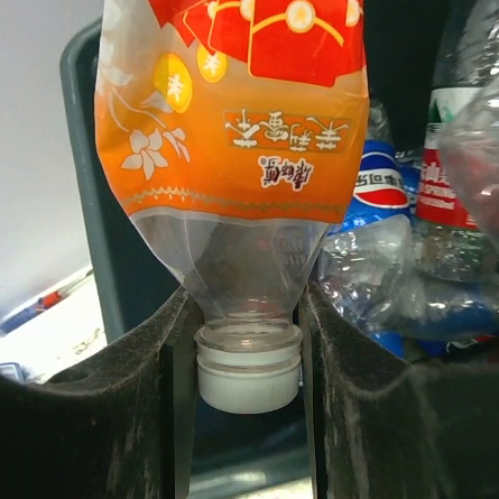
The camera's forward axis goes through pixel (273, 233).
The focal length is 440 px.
1. What translation vector, in inches, points from the camera to the bottle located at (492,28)? Axes: x right, y forward, z up.
[5.4, 10.8, 5.1]
2. Compute the offset of the orange label from the fingertips (where they meet when closed) in the camera frame, x right, y forward, z up, in inches.
[-0.1, -2.3, 1.9]
